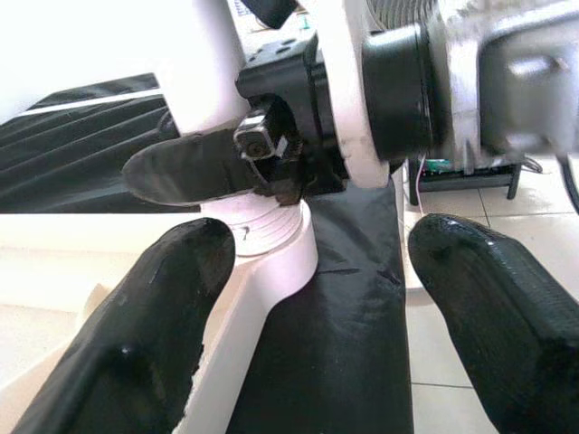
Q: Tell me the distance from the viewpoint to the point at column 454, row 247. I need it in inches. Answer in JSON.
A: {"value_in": 3.2}
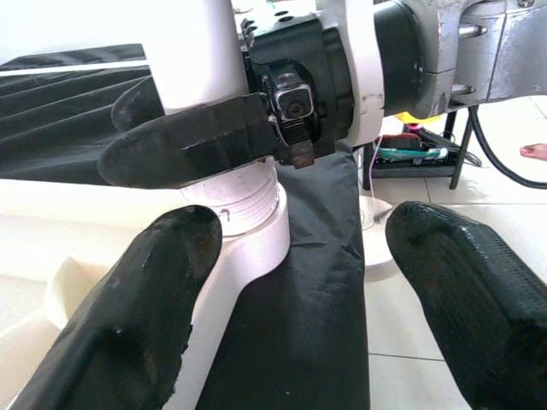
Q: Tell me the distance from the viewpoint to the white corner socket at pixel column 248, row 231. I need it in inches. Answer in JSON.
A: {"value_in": 8.5}
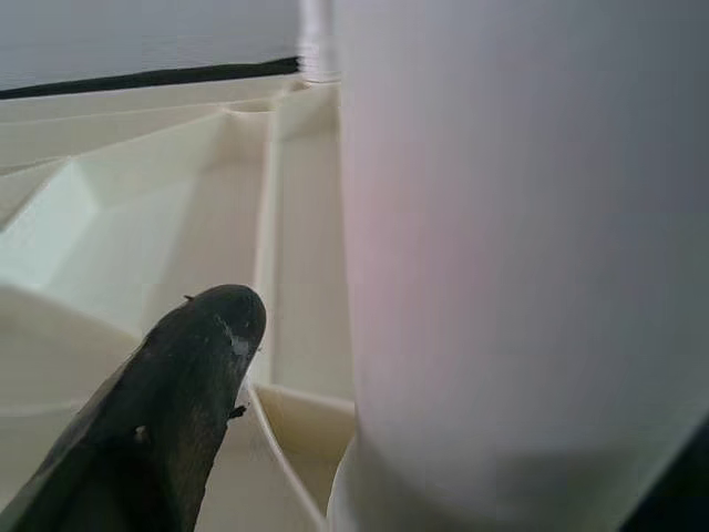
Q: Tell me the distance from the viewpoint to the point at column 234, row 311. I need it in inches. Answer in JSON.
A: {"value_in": 3.7}
